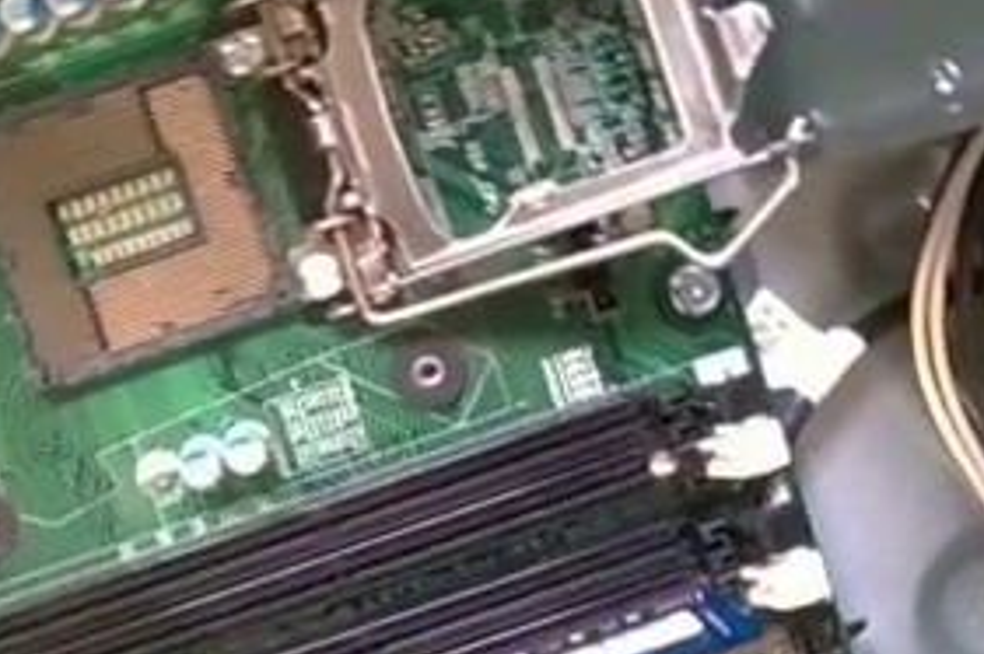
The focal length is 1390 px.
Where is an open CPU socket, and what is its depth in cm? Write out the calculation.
Position in the image: (117, 232)
Opposite edges: (80, 97), (170, 347)
Size in pixels = √((170 − 80)² + (347 − 97)²) = 266 px
True size ≈ 4.0 cm
Distance from the camera = focal length × true size ÷ size in pixels = 1390 × 4.0 ÷ 266 = 20.9 cm
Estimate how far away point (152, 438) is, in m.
0.218
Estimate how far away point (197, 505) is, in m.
0.219
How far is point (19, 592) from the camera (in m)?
0.220
